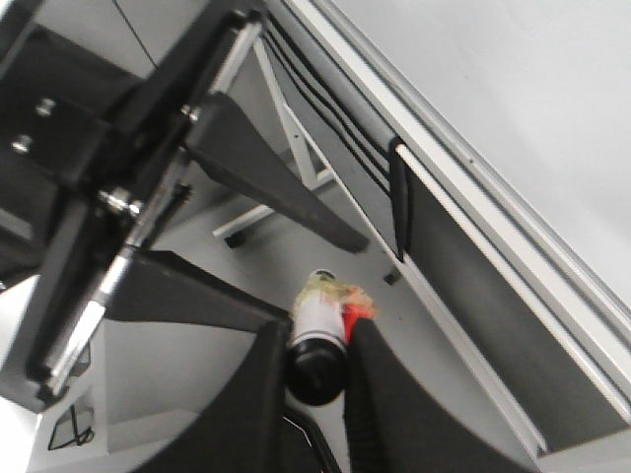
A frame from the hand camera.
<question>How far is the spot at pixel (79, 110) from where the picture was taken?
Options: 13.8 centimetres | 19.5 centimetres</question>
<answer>13.8 centimetres</answer>
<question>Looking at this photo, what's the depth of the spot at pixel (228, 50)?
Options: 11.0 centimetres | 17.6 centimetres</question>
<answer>17.6 centimetres</answer>
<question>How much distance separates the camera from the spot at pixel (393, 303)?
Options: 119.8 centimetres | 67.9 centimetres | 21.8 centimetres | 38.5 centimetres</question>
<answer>119.8 centimetres</answer>
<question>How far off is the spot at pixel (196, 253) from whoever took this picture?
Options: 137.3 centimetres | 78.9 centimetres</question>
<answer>137.3 centimetres</answer>
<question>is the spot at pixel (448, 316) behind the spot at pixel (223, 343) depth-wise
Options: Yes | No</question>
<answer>No</answer>
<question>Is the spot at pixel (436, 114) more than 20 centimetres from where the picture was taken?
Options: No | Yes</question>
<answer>Yes</answer>
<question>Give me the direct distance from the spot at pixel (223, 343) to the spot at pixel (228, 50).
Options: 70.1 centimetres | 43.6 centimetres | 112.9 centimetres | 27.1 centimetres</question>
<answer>112.9 centimetres</answer>
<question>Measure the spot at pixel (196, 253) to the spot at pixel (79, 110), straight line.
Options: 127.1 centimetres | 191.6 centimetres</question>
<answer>127.1 centimetres</answer>
